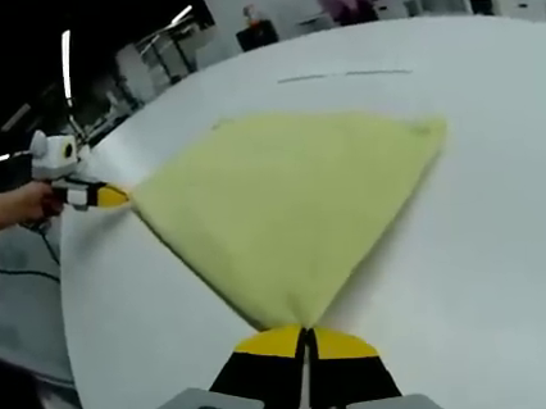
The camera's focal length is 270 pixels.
What's the distance to the garment @ x=285, y=198 from the camera position? No need to be exact.
Answer: About 20 cm.
Give the depth of the spot at x=92, y=285 relative to the camera. No need to be exact.
Answer: About 27 cm.
Please identify which of the spot at x=336, y=109 and the spot at x=231, y=195 is nearest the camera.
Answer: The spot at x=231, y=195.
From the camera's point of view, is the spot at x=277, y=3 or the spot at x=371, y=150 farther away?
Answer: The spot at x=277, y=3.
